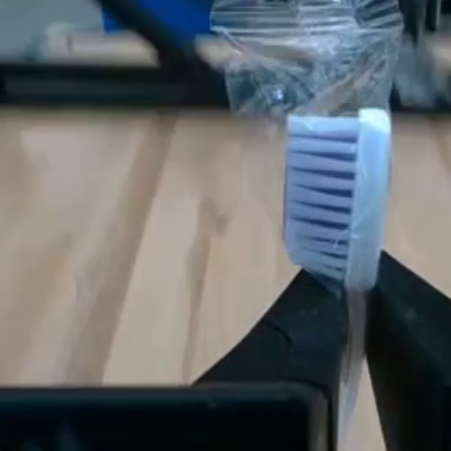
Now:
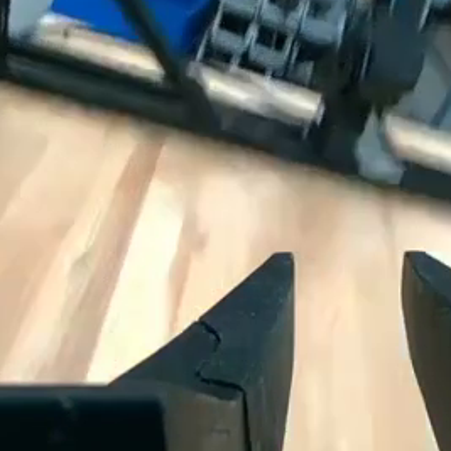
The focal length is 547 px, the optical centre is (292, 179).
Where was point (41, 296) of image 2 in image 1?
[46, 318]
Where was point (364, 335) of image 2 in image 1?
hidden
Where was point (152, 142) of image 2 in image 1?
[163, 129]
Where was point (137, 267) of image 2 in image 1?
[150, 265]
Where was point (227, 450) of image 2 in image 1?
on the gripper
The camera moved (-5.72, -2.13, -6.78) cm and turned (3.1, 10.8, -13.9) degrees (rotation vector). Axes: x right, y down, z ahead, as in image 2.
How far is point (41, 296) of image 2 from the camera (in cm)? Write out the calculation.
In image 1: (46, 318)
Lens distortion: small
Corrected for the turn = (46, 318) rotated by (-3.1, -10.8, 13.9) degrees = (-130, 283)
Shift in x = -130 - 41 = -171 px
Pixels from centre = -130 - 292 = -422 px
Depth = (focal length · move right - pixels from centre · move ahead) / shift = (547 · (-5.72) - (-422) · (-6.78)) / (-171) = (-3128.84 - 2861.16) / (-171) = -5990 / (-171) = 35.0 cm
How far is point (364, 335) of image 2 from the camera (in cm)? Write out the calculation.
In image 1: hidden, so can't triangulate
Estimated depth ≈ 42.1 cm
